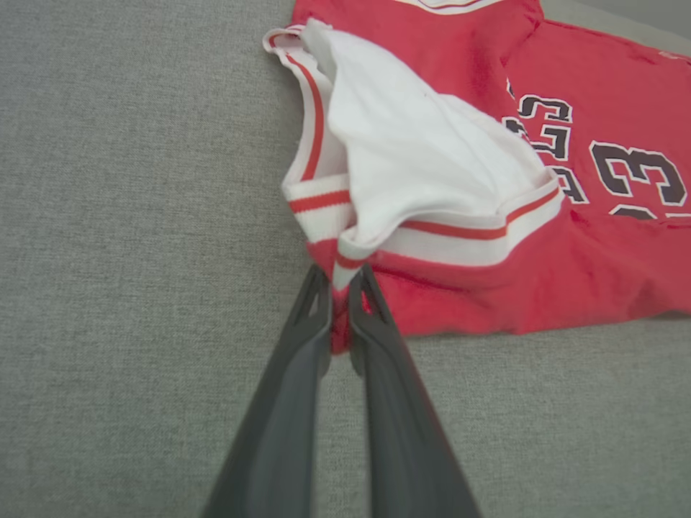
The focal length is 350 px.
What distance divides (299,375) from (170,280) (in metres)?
0.107

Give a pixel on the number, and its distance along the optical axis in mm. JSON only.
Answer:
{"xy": [640, 172], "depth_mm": 242}

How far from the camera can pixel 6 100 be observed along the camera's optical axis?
155 millimetres

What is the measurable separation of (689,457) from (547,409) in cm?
10.0

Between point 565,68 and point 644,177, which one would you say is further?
point 565,68

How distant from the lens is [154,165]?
0.162 m

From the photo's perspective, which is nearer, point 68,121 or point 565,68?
point 68,121

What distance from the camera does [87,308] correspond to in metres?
0.138

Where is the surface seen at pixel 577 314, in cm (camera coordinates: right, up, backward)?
(11.8, -2.8, -18.4)

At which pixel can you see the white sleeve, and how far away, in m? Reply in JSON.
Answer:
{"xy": [412, 152], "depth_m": 0.108}

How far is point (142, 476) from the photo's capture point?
0.129 meters

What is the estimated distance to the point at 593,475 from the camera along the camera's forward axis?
0.178 metres

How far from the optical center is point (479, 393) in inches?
6.76

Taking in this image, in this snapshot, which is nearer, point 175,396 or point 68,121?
point 175,396

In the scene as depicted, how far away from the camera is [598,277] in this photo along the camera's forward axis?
0.186 meters

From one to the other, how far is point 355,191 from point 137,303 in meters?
0.111

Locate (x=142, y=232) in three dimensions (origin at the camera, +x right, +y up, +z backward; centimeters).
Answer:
(-9.1, 1.2, -15.2)

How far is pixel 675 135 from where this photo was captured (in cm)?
27.4

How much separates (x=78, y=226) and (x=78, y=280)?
0.081 ft
